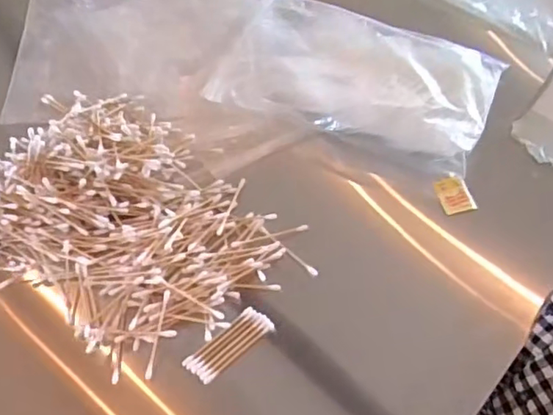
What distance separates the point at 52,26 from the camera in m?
0.665

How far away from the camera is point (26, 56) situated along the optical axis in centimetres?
64.6

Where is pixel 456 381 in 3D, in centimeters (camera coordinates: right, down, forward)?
(18.6, 18.0, 57.5)

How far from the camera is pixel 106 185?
510mm

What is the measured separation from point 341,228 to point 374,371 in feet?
0.545

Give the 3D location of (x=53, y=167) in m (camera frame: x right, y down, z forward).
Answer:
(-0.200, -0.036, 0.512)

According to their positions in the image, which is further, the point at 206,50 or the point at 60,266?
the point at 206,50

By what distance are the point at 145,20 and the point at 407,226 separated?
39.0cm

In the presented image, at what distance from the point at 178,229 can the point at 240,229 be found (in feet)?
0.185

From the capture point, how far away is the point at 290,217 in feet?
2.102

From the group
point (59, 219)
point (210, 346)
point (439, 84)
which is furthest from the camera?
point (439, 84)

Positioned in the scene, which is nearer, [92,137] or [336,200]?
[92,137]

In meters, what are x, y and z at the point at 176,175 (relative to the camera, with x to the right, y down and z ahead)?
(-0.096, -0.030, 0.543)

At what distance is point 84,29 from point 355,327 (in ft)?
1.532

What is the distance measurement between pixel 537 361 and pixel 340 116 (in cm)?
27.4

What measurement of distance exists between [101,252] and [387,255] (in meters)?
0.298

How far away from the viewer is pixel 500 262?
556 millimetres

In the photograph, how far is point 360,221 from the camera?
2.046 ft

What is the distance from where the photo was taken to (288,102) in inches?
22.75

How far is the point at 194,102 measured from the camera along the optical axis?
59.6cm

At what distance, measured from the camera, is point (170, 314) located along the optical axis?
47.1 cm

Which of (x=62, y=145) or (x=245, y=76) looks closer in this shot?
(x=62, y=145)

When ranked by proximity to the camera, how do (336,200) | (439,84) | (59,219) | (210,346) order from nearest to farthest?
(210,346) < (59,219) < (439,84) < (336,200)
